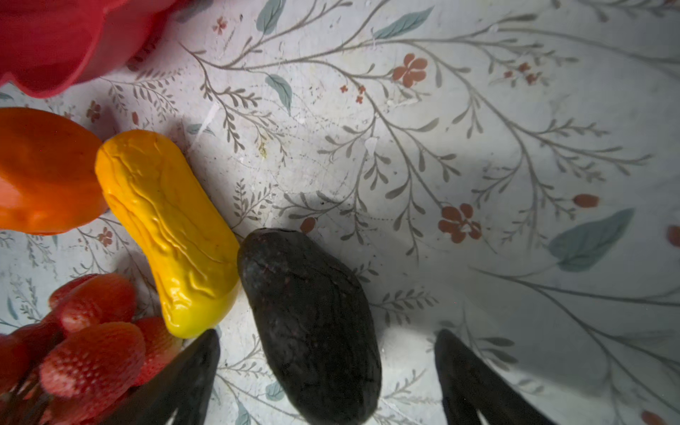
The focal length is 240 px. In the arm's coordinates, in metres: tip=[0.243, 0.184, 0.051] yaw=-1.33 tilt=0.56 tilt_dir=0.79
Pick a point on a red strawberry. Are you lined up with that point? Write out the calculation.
Red strawberry: at (93, 365)
Where the gripper would land: (325, 343)
Error right in the image ~ -0.105 m
Error up in the image ~ -0.018 m
Image right, in the arm's axes = (cos(yaw), sin(yaw)) = (cos(-1.33), sin(-1.33)) = (0.238, -0.971)
Image up, in the arm's axes = (-sin(yaw), cos(yaw)) = (0.971, 0.238)
Move = error right * image right + error up * image up = -0.105 * (0.238, -0.971) + (-0.018) * (0.971, 0.238) = (-0.042, 0.098) m
Target = tip + move = (0.243, 0.184) + (-0.042, 0.098) = (0.201, 0.282) m
Length of the move = sqrt((-0.042)**2 + 0.098**2) = 0.107 m
Lined up (within 0.02 m)? 0.107 >= 0.02, so no
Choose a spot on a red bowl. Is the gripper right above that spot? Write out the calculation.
Red bowl: at (64, 40)
Where the gripper would land: (325, 343)
Error right in the image ~ -0.218 m
Error up in the image ~ 0.171 m
Image right, in the arm's axes = (cos(yaw), sin(yaw)) = (cos(-1.33), sin(-1.33)) = (0.238, -0.971)
Image up, in the arm's axes = (-sin(yaw), cos(yaw)) = (0.971, 0.238)
Move = error right * image right + error up * image up = -0.218 * (0.238, -0.971) + 0.171 * (0.971, 0.238) = (0.114, 0.252) m
Target = tip + move = (0.243, 0.184) + (0.114, 0.252) = (0.357, 0.436) m
Length of the move = sqrt(0.114**2 + 0.252**2) = 0.277 m
Lined up (within 0.02 m)? 0.277 >= 0.02, so no
